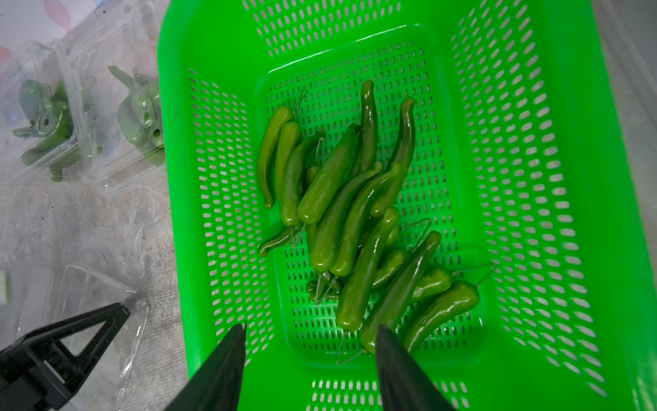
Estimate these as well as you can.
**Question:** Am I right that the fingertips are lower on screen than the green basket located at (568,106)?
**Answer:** Yes.

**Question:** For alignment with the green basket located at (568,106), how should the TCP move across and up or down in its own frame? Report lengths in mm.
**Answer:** It's 134 mm to the right and 77 mm up in the gripper's frame.

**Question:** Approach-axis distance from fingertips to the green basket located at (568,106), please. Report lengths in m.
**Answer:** Looks like 0.071 m.

